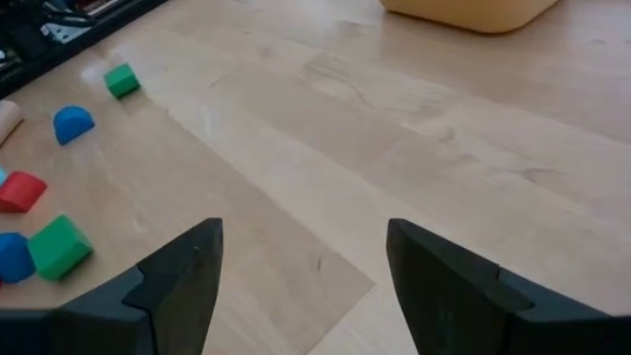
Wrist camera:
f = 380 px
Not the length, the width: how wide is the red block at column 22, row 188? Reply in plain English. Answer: I'd say 37 millimetres.
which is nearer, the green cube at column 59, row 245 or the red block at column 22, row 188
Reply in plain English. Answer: Closer: the green cube
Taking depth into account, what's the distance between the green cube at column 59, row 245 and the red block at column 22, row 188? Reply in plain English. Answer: Looks like 111 millimetres.
